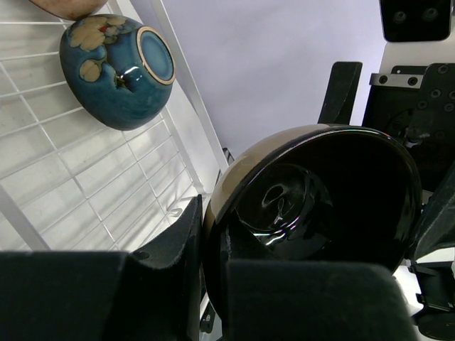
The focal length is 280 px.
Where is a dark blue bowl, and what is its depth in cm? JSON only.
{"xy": [117, 62], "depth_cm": 25.5}
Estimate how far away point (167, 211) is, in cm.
43.0
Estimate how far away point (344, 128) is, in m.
0.116
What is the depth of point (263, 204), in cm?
17.5
